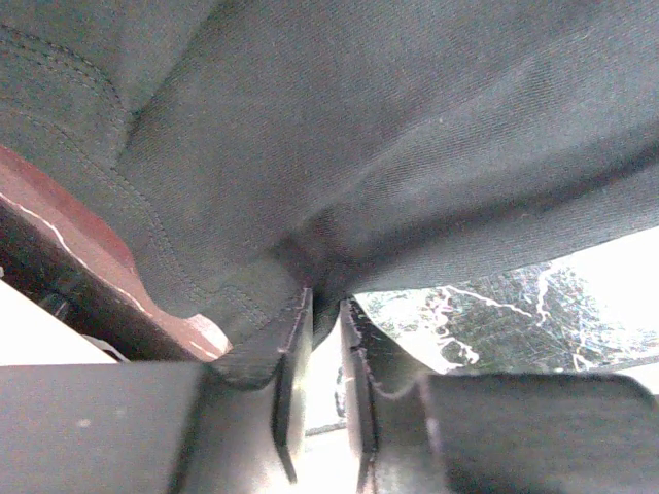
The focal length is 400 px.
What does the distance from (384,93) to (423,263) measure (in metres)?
0.061

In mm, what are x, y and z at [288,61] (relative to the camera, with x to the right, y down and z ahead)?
(-12, -52, 110)

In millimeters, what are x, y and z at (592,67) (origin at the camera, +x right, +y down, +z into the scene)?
(65, -45, 98)

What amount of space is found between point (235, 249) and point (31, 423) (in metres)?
0.120

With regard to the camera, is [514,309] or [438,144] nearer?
[438,144]

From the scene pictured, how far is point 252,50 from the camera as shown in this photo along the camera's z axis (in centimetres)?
10.9

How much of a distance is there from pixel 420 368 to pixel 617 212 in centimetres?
8.2

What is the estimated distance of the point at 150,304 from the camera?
181 mm

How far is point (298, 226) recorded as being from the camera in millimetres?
144

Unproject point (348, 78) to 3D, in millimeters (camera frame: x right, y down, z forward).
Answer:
(5, -47, 110)

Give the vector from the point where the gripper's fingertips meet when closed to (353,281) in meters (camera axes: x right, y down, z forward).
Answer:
(0.010, -0.008, 0.003)

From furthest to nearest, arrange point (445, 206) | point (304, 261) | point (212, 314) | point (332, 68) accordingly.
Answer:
point (212, 314) > point (304, 261) > point (445, 206) > point (332, 68)

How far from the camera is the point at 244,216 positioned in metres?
0.142

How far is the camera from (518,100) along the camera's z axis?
0.348 ft

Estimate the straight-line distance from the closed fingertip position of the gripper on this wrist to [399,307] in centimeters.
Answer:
3.3

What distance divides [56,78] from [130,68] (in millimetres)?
23

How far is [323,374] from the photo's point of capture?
0.650 feet

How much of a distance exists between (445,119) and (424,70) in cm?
1.6

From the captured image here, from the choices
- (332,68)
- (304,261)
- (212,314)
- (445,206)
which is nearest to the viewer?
(332,68)

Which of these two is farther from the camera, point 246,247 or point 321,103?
point 246,247

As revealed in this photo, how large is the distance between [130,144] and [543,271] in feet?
0.487

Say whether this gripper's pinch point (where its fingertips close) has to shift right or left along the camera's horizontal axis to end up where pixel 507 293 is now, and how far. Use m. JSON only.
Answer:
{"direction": "right", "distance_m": 0.069}

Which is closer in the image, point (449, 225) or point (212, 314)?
point (449, 225)

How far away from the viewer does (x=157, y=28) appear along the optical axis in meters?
0.105

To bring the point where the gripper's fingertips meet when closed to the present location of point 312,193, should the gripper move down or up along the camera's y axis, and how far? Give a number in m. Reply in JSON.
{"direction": "up", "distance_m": 0.038}

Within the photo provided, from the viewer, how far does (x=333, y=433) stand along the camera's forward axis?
0.236 meters

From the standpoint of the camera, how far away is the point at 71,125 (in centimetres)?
12.4
